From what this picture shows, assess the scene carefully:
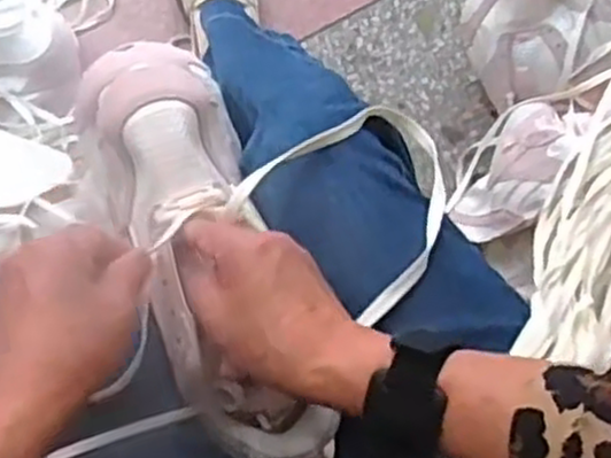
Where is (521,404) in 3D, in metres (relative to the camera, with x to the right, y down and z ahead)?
(0.090, 0.072, 0.361)

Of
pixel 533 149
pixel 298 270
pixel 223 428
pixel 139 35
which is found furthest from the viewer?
pixel 139 35

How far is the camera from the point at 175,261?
48.6 cm

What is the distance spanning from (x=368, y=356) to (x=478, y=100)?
0.656m

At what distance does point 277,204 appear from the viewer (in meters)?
0.529

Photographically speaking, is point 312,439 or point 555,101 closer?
point 312,439

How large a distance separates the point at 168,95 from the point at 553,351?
0.270m

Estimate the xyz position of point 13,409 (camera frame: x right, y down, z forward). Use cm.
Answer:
(-11.7, 7.2, 34.8)

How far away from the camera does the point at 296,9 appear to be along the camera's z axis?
102.3 centimetres

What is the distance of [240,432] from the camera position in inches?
20.11

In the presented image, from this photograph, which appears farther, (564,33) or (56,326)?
(564,33)

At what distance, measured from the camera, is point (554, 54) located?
882mm

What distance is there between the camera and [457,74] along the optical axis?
39.58 inches

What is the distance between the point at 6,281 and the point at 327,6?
722 mm

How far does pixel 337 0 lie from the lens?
103.0cm

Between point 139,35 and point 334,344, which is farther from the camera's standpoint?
point 139,35

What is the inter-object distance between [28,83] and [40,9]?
9.7cm

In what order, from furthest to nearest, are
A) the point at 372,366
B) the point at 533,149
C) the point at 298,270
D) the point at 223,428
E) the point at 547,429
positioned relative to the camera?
the point at 533,149 > the point at 223,428 > the point at 298,270 > the point at 372,366 > the point at 547,429

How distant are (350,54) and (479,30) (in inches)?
6.39

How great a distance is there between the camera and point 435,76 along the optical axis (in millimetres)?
1003

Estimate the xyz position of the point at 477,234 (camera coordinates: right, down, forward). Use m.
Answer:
(0.179, 0.005, 0.893)

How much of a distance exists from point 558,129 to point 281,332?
1.806ft

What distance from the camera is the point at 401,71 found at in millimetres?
1007
